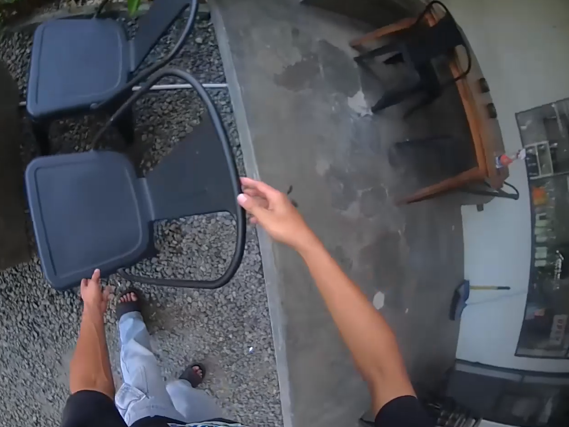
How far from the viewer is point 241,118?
124.5 cm

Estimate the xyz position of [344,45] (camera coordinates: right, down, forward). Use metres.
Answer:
(0.461, -1.078, 1.595)

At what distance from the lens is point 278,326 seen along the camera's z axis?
129.5 centimetres

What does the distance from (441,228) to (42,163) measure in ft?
8.078

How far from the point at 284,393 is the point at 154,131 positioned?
1531 millimetres

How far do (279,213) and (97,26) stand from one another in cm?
93.7

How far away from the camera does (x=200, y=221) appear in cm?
123.2

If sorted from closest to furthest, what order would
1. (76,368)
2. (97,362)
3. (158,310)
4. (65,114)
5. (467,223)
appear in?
(76,368) < (97,362) < (65,114) < (158,310) < (467,223)

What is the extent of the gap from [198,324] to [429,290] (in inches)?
68.58

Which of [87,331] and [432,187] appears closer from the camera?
[87,331]

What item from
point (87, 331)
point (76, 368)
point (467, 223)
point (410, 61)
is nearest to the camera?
point (76, 368)

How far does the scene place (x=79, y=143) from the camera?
92.2 cm

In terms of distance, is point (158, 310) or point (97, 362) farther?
point (158, 310)

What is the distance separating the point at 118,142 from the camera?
106.9cm

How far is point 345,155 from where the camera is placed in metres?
1.498

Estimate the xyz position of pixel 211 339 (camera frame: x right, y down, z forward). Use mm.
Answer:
(-324, 620, 1232)

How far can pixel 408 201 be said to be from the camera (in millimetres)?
1722

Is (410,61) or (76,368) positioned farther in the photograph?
(410,61)

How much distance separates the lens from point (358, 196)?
153.0 cm

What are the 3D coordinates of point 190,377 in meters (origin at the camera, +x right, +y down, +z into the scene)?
(-0.386, 0.778, 1.095)

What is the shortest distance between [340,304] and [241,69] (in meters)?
1.186

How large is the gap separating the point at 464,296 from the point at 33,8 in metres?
3.969

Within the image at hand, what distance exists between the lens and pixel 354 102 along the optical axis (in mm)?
1603
